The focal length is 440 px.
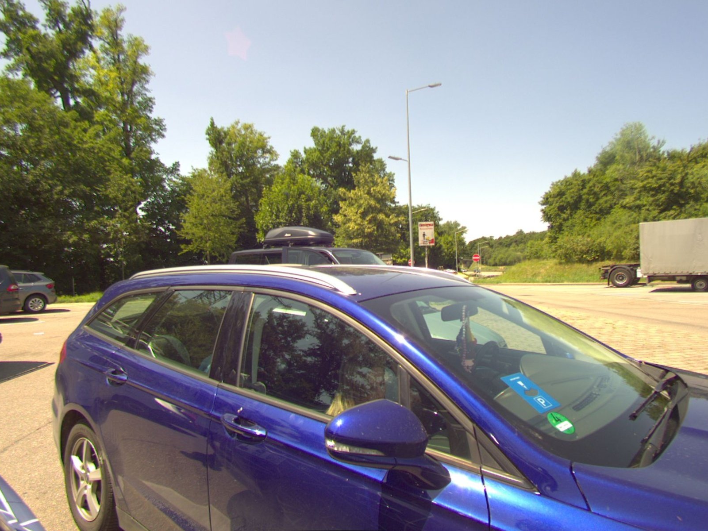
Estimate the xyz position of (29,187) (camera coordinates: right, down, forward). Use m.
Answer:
(-18.23, -4.25, 24.35)

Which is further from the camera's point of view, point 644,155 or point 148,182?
point 644,155

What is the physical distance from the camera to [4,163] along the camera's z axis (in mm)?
23258

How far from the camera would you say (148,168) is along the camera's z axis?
36.3 metres

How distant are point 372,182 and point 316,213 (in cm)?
1074

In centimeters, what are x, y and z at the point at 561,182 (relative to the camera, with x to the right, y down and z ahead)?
(2346, -907, 5047)

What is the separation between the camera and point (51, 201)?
92.8 feet

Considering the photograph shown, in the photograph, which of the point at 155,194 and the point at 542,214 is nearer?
the point at 155,194

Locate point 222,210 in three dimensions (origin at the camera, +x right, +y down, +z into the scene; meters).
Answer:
(-9.30, -3.79, 30.95)

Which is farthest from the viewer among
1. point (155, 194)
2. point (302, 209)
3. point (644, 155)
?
point (644, 155)

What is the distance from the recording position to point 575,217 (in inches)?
1770

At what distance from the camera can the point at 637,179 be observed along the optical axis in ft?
147

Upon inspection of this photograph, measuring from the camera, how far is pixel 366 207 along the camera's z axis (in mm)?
23979

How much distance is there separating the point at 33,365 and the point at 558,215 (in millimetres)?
48703

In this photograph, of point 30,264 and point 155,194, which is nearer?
point 30,264

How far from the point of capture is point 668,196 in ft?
116

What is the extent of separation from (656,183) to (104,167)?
42.8 m

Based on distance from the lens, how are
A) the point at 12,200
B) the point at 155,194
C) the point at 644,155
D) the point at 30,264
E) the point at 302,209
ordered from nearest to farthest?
the point at 12,200
the point at 30,264
the point at 302,209
the point at 155,194
the point at 644,155

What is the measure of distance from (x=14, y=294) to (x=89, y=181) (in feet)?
53.9

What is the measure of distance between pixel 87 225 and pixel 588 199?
44149 millimetres

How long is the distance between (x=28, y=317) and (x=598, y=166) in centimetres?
6465

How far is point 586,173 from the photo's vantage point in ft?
165

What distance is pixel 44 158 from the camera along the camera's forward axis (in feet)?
87.6
